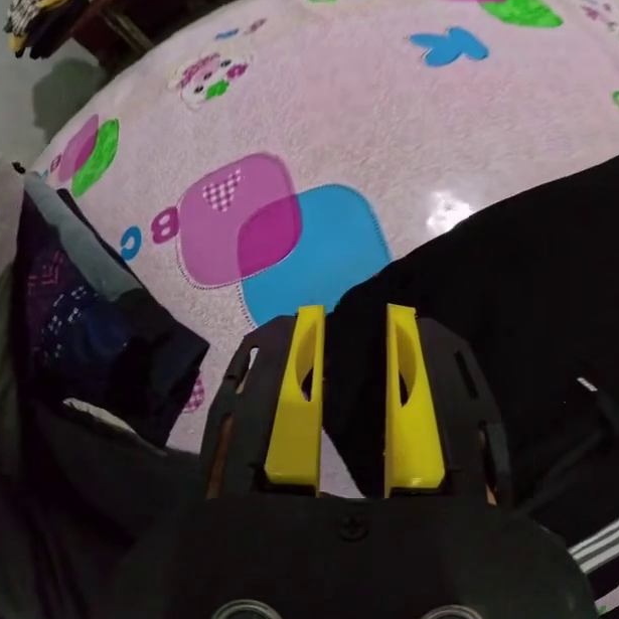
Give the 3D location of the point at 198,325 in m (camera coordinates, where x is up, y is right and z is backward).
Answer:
(-0.013, -0.091, -0.225)

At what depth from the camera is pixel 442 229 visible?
6.91 inches

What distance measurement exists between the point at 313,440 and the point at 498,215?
168 mm

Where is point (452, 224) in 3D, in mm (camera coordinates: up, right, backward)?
(59, 97, -174)

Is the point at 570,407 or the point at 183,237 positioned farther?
the point at 183,237

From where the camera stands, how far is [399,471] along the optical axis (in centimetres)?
6.0

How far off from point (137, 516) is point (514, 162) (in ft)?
1.116

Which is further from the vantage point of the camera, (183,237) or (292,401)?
(183,237)

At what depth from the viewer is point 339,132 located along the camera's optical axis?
0.203 meters

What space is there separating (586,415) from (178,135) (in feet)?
1.422

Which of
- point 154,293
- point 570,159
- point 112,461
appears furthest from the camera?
point 154,293

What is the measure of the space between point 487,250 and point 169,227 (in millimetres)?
259

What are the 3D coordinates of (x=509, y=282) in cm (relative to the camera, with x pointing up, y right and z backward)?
(1.7, 11.7, -13.9)

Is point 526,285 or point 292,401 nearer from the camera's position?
point 292,401

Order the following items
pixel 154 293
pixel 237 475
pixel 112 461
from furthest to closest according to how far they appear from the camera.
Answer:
pixel 154 293
pixel 112 461
pixel 237 475

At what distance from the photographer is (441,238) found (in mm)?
166

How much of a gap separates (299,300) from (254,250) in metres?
0.055

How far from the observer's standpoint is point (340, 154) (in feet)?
0.659

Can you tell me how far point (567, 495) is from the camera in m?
0.120

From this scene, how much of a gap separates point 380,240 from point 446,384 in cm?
13.0

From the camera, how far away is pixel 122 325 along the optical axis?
0.167 m

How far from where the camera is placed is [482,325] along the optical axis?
14.7 centimetres

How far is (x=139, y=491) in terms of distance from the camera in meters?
0.121
